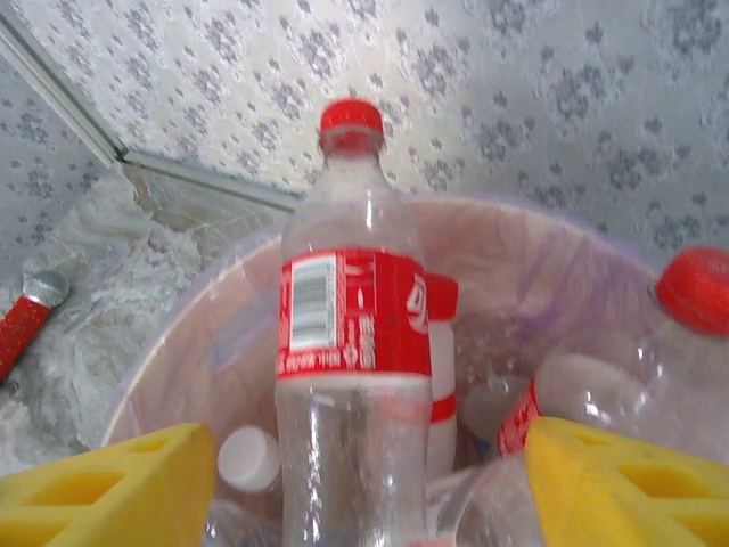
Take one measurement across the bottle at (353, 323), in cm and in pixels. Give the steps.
Actual size ≈ 5.5 cm
Edge pixels: (279, 323), (426, 323)
Size in pixels = 426 - 279 = 147 px
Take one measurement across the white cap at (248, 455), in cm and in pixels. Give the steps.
Actual size ≈ 3.3 cm
Edge pixels: (248, 426), (248, 491)
Size in pixels = 491 - 426 = 65 px
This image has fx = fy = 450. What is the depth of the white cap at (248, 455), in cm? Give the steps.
Distance = focal length * actual size / size in pixels = 450 * 3.3 / 65 = 22.8 cm
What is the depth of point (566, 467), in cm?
7.6
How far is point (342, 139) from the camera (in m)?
0.20
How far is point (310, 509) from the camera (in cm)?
14.9
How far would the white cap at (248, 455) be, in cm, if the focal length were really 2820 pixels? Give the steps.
Distance = focal length * actual size / size in pixels = 2820 * 3.3 / 65 = 143.2 cm
